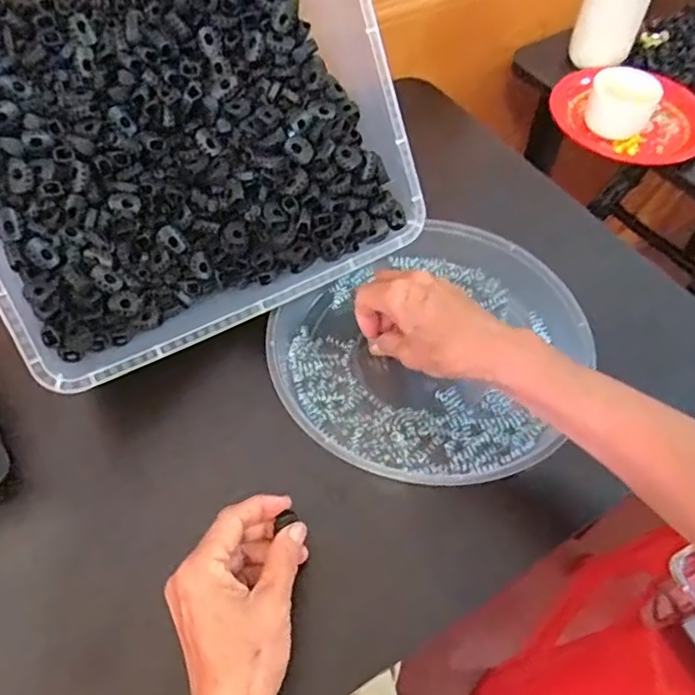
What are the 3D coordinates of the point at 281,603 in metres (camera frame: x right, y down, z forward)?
(-0.036, 0.138, 0.332)

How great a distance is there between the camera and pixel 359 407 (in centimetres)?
45.3

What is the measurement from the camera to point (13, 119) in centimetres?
41.6

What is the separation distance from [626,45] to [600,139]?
0.476ft

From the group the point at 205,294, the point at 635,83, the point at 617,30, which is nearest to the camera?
the point at 205,294

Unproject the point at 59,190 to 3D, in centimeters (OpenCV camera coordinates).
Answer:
(-19.4, -10.6, 41.4)

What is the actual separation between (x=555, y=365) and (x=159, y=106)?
0.33m

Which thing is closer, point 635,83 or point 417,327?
point 417,327

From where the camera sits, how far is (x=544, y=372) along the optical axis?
37.3cm

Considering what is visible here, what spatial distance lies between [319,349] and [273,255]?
81 millimetres

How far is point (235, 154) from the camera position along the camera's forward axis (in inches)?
18.08

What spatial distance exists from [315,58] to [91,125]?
17.4 centimetres

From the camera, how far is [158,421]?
1.563ft

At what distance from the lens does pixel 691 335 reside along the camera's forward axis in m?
0.52

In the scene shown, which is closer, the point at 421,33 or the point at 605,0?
the point at 605,0

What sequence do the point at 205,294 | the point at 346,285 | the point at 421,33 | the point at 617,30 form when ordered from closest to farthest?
the point at 205,294, the point at 346,285, the point at 617,30, the point at 421,33

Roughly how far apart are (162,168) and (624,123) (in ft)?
1.52

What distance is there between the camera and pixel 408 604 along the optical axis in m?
0.48

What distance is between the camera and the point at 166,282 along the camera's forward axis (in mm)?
446

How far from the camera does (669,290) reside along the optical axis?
1.743 ft

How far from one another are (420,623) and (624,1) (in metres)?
0.67

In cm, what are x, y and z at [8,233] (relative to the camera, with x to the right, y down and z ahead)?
(-22.3, -7.5, 40.3)

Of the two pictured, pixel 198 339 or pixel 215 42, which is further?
pixel 215 42
